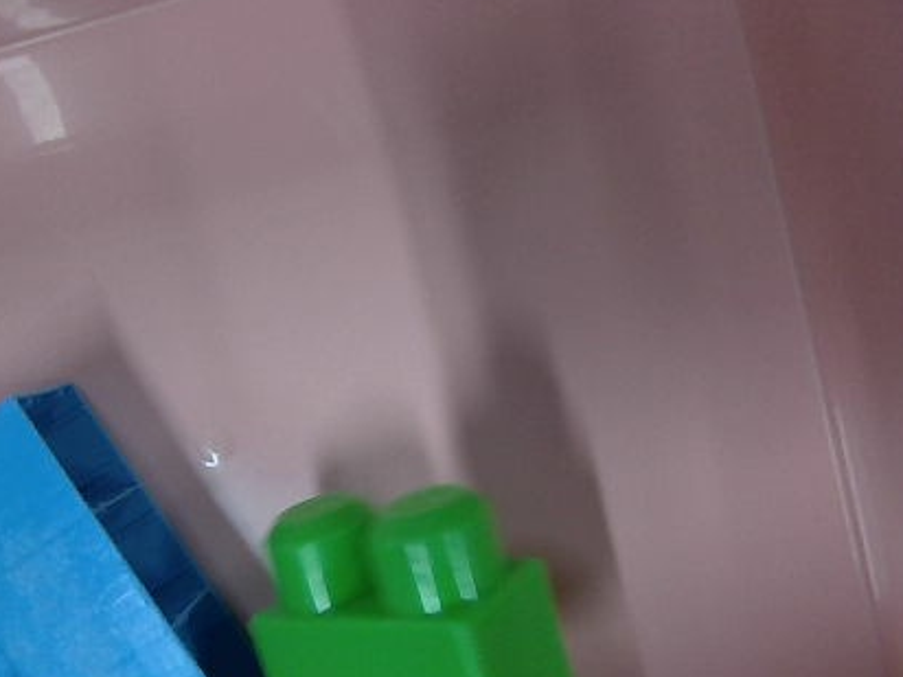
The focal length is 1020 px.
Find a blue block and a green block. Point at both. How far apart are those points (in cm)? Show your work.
Blue block: at (95, 616), depth ~ 23.7 cm
Green block: at (410, 649), depth ~ 22.0 cm
Gap in the image plane ~ 7.4 cm
Depth gap = 23.7 - 22.0 = 1.7 cm
Total distance = sqrt(gap in the image plane**2 + depth gap**2) = sqrt(7.4**2 + 1.7**2) = 7.6 cm
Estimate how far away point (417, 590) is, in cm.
22.4
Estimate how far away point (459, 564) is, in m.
0.23
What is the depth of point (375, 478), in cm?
26.4
